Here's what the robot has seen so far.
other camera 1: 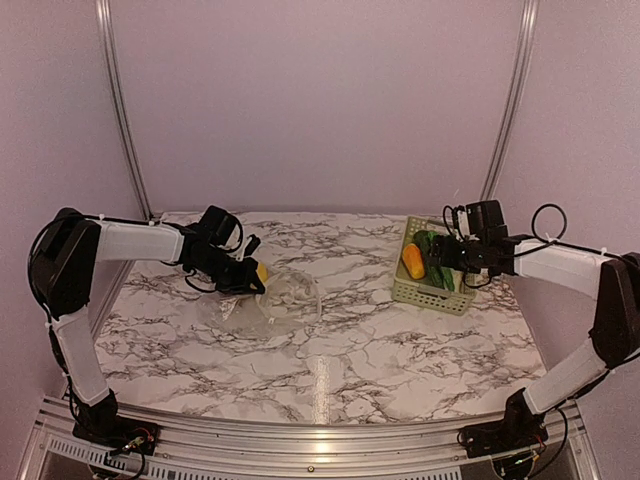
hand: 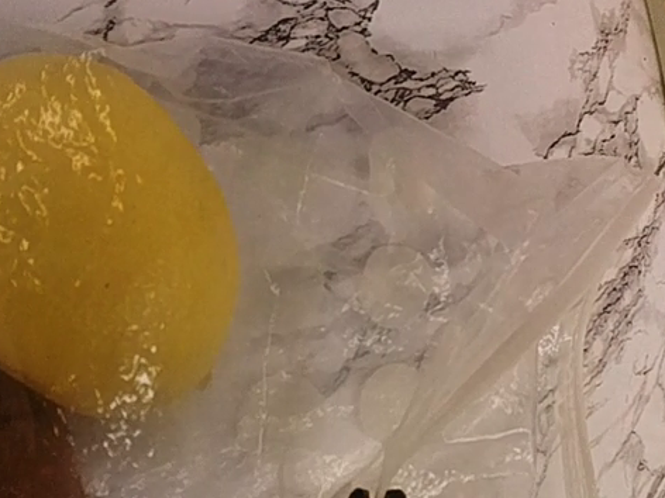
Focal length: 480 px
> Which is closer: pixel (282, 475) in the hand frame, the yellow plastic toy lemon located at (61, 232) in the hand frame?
the yellow plastic toy lemon located at (61, 232) in the hand frame
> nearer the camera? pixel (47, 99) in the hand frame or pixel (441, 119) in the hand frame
pixel (47, 99) in the hand frame
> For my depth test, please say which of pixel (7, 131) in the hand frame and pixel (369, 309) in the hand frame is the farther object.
pixel (369, 309) in the hand frame
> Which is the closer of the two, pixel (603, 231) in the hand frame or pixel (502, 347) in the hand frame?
pixel (502, 347) in the hand frame
